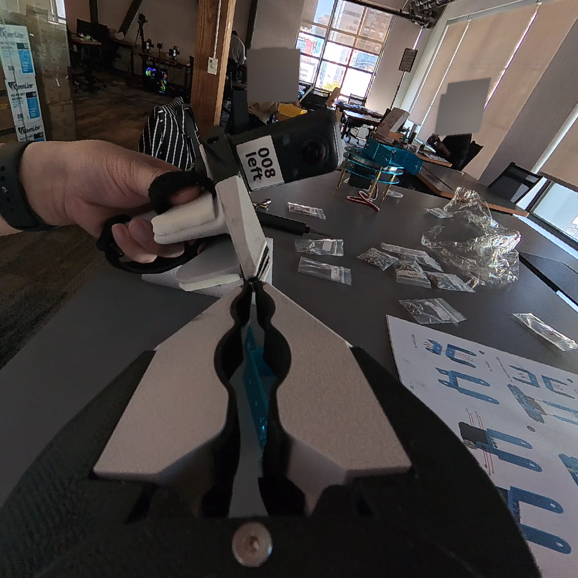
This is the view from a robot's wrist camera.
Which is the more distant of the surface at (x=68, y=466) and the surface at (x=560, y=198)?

The surface at (x=560, y=198)

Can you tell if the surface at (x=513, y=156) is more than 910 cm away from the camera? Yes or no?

No

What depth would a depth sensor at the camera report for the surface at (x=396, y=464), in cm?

6.5 cm

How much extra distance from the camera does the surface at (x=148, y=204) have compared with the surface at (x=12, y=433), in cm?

8.2 cm

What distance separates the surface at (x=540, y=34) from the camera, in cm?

535.2 cm

